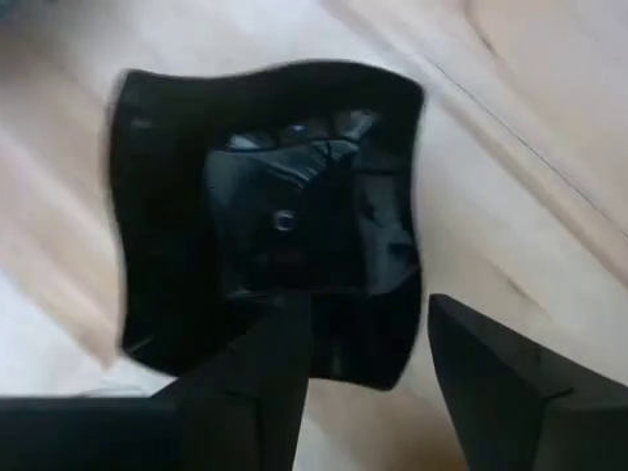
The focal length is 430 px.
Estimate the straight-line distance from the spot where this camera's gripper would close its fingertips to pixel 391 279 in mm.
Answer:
18

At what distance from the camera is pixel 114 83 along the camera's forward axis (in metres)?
0.157

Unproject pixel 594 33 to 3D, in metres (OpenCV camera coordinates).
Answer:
(0.088, -0.063, 0.130)

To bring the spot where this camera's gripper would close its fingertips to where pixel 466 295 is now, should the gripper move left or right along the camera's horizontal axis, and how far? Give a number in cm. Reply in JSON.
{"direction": "right", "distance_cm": 3.7}

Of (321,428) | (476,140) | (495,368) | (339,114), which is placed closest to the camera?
(495,368)

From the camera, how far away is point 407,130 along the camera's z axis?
119 mm

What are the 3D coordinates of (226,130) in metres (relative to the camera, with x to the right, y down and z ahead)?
(-0.024, -0.029, 0.120)

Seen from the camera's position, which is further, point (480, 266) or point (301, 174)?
point (480, 266)

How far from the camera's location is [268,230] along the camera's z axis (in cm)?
12.1

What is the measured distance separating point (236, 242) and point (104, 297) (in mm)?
77

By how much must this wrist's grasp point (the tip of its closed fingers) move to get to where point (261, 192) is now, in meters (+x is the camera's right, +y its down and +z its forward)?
(-0.030, -0.031, 0.012)

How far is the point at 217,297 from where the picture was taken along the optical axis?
125mm

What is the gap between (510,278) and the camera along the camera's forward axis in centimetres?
14.2

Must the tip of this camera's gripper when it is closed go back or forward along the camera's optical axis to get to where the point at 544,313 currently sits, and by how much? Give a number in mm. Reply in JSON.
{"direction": "forward", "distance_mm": 33}

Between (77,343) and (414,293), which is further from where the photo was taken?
(77,343)

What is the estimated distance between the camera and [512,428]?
66mm

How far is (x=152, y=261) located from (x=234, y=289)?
0.025 meters

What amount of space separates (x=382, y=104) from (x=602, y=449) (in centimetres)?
9.3

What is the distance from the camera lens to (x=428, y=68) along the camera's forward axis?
0.457ft

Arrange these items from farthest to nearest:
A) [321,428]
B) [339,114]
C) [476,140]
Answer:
[321,428]
[476,140]
[339,114]

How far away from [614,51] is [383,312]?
0.356ft

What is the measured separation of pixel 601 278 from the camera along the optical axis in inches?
5.42

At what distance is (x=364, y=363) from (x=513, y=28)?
0.115 meters

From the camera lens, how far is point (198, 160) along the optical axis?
12.1 cm

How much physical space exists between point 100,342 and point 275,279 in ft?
0.299

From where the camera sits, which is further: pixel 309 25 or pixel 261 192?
pixel 309 25

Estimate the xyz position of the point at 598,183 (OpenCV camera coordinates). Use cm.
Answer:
(9.2, -1.7, 13.5)
